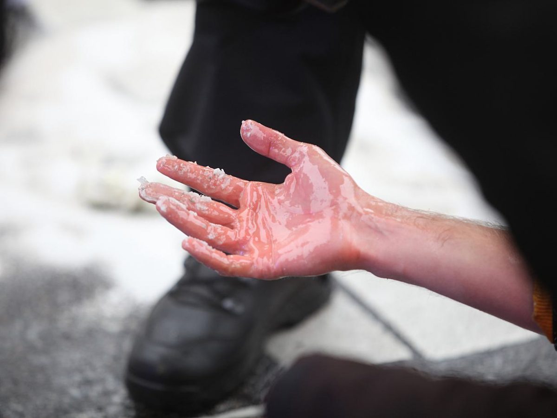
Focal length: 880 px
Input: The orange sleeve cuff located at 543,310 and the black shoe located at 212,334: how much farther off is the second one? Use a full sentence.
Output: Seen from the camera, the black shoe located at 212,334 lies further off than the orange sleeve cuff located at 543,310 by about 0.240 m.
Input: If you stretched a string from the spot at pixel 121,343 straight to the orange sleeve cuff located at 543,310, how long would it be? Use a full sentence.
Output: The distance from the spot at pixel 121,343 to the orange sleeve cuff located at 543,310 is 0.519 m.
Input: The black shoe located at 212,334 is how far from the spot at pixel 323,315? Use a full sentence.
Output: The distance separating the spot at pixel 323,315 and the black shoe located at 212,334 is roughly 0.201 m.
Input: What's the depth to the spot at pixel 323,315? Use a full sentence.
Output: The range from the camera to the spot at pixel 323,315 is 1.120 m.
Input: Is the separation between the spot at pixel 34,318 and the camera under 1.6 m? (Y/N)
Output: Y
Input: What's the depth to the spot at pixel 121,343? Use a full sentence.
Output: The camera's distance to the spot at pixel 121,343 comes out to 1.043 m.
